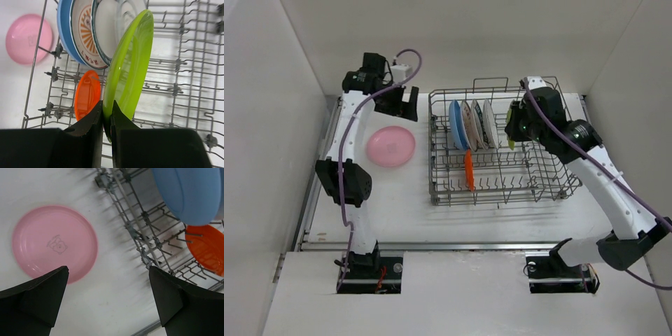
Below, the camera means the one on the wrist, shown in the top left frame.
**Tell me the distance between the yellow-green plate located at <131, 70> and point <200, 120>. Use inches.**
13.2

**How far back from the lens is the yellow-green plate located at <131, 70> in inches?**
7.8

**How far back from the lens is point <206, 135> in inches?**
15.5

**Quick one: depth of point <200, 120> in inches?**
15.9

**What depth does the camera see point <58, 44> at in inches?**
16.6

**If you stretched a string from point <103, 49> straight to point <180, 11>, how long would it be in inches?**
12.1

